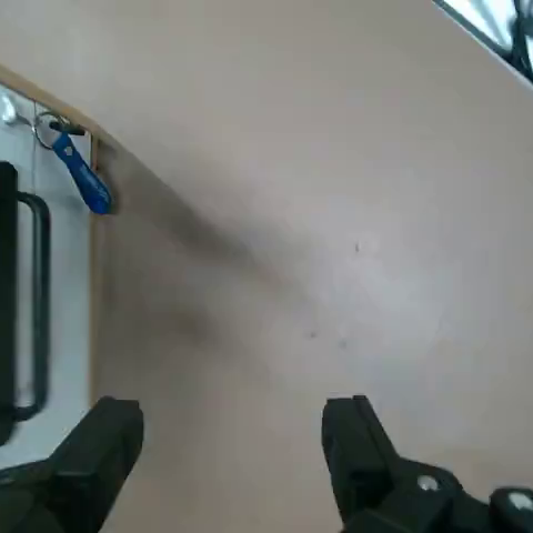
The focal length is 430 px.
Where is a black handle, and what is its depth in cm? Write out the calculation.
Position in the image: (4, 413)
Edge pixels: (18, 421), (20, 192)
Apparent size = √((20 − 18)² + (421 − 192)²) = 229 px
Real size ≈ 16.9 cm
Distance from the camera = focal length × real size ÷ apparent size = 430 × 16.9 ÷ 229 = 31.7 cm
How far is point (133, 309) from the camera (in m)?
0.467
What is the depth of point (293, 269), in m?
0.453
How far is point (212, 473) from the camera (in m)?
0.473
